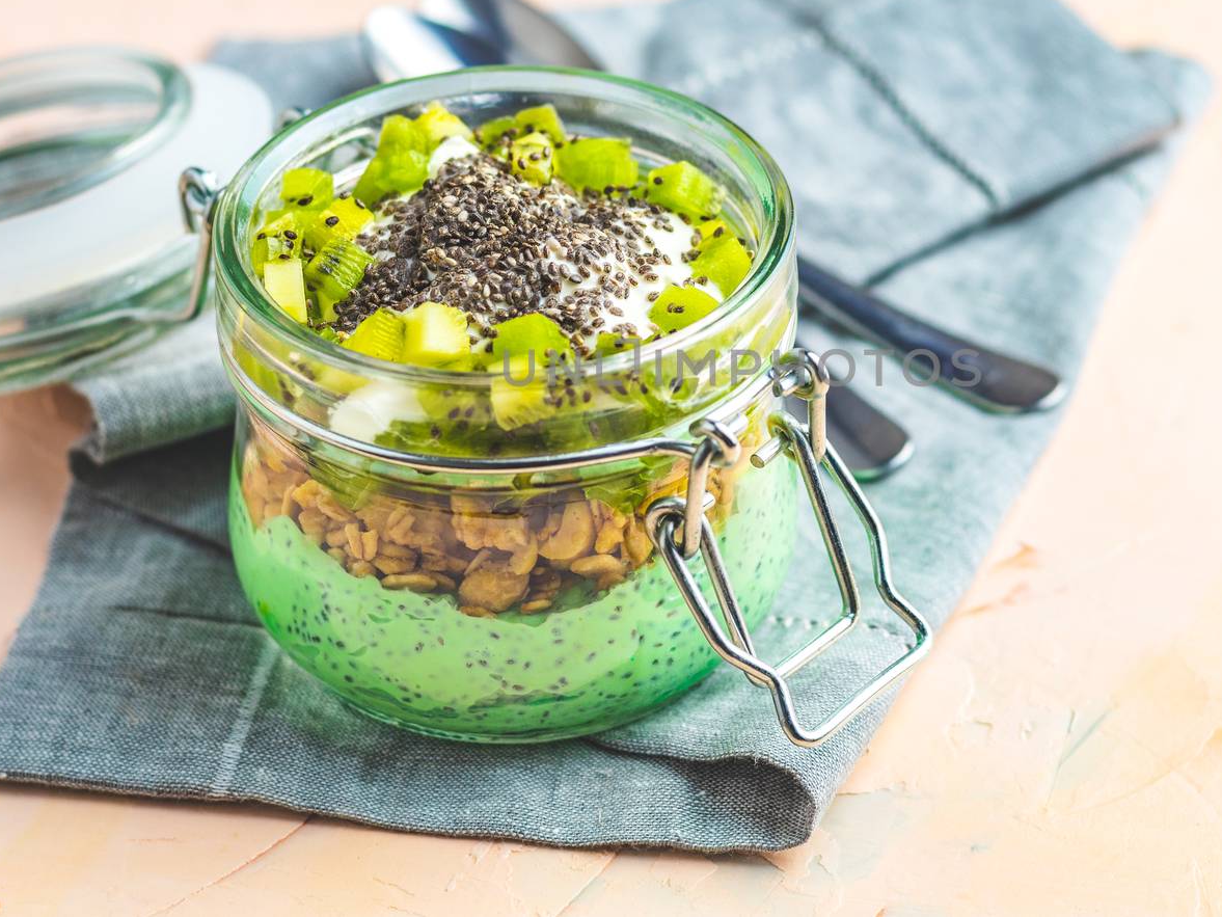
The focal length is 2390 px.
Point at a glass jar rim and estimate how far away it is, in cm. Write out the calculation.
Pixel: (463, 86)
Edge pixels: (214, 221), (782, 182)
Span in the image = sqrt((782 - 214)**2 + (221 - 182)**2) = 569 px
Physical span ~ 10.0 cm
Depth = focal length * physical span / span in the image = 2390 * 10.0 / 569 = 42.0 cm
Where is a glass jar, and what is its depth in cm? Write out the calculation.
Pixel: (546, 502)
Edge pixels: (222, 348), (925, 626)
Span in the image = sqrt((925 - 222)**2 + (626 - 348)**2) = 756 px
Physical span ~ 12.4 cm
Depth = focal length * physical span / span in the image = 2390 * 12.4 / 756 = 39.2 cm
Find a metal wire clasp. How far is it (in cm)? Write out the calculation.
Pixel: (705, 545)
Edge pixels: (749, 402), (825, 734)
Span in the image = sqrt((825 - 749)**2 + (734 - 402)**2) = 341 px
Physical span ~ 5.6 cm
Depth = focal length * physical span / span in the image = 2390 * 5.6 / 341 = 39.2 cm
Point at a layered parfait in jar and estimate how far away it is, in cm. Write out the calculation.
Pixel: (501, 401)
Edge pixels: (431, 730), (566, 82)
Span in the image = sqrt((566 - 431)**2 + (730 - 82)**2) = 662 px
Physical span ~ 11.0 cm
Depth = focal length * physical span / span in the image = 2390 * 11.0 / 662 = 39.7 cm
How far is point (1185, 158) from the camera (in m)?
0.59
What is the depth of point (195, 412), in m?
0.48
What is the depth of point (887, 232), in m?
0.55
